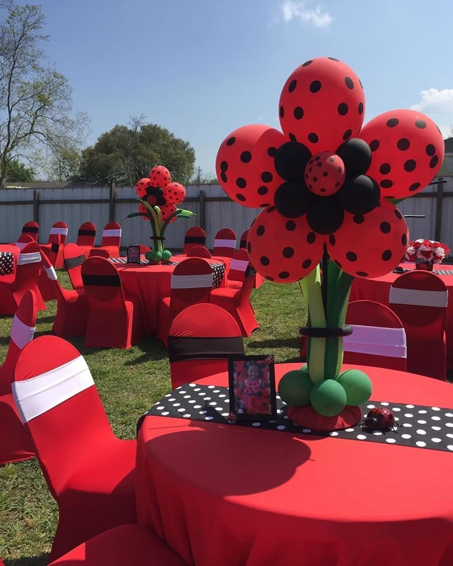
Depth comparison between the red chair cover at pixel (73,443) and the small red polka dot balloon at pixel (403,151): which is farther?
The red chair cover

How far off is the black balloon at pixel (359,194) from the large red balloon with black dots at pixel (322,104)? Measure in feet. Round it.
1ft

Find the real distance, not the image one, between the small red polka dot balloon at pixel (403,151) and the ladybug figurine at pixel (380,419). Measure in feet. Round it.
3ft

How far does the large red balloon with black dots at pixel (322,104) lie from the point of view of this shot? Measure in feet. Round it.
7ft

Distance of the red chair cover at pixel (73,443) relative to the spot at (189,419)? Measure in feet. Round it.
2ft

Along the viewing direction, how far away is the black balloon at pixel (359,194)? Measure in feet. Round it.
7ft

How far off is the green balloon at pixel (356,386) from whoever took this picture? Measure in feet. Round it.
8ft

